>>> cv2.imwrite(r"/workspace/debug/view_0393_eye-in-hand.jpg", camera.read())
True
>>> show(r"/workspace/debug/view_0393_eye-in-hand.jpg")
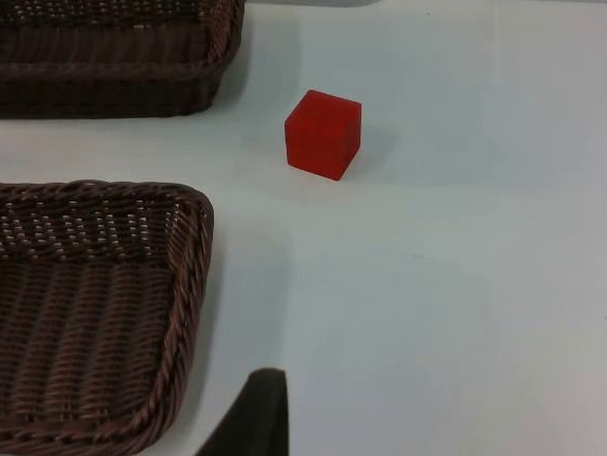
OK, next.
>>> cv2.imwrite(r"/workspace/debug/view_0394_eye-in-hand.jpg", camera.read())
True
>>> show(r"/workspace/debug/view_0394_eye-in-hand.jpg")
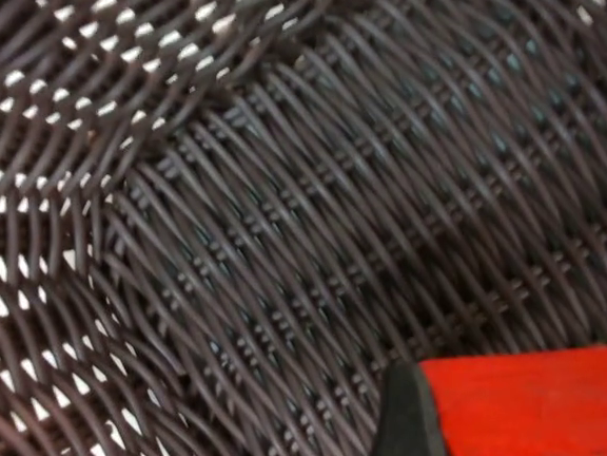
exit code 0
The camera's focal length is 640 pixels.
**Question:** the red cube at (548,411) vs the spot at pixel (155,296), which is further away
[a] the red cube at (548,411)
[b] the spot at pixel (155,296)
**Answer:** [b]

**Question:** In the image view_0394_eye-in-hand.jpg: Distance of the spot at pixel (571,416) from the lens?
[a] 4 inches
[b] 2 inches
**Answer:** [a]

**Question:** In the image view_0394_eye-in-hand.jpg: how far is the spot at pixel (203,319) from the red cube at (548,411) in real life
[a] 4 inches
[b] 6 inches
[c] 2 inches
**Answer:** [a]

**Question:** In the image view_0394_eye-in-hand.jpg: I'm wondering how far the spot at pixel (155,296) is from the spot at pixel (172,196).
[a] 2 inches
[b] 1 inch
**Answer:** [b]

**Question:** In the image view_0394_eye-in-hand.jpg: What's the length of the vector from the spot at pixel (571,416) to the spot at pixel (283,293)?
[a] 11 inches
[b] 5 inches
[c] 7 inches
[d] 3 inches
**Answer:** [d]

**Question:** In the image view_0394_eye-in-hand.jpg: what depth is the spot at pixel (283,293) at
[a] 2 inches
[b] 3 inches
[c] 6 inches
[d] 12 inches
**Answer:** [c]

